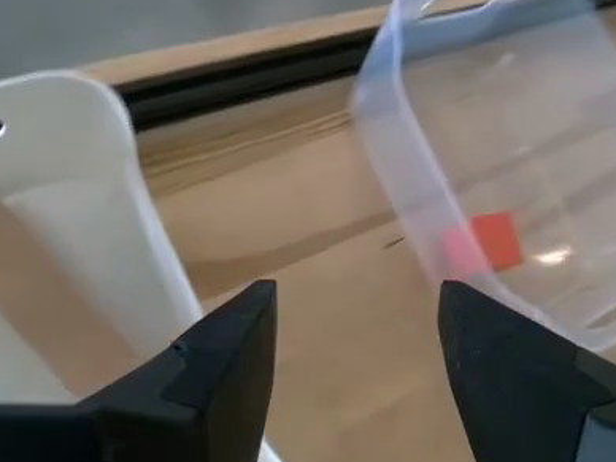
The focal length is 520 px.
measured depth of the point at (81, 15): 1.176 metres
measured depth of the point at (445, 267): 0.283 metres
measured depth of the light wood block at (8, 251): 0.234 metres
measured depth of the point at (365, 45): 0.330 metres
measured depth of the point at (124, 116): 0.194 metres
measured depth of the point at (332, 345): 0.272 metres
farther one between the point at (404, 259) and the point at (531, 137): the point at (531, 137)
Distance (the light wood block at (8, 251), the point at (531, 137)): 0.330 metres
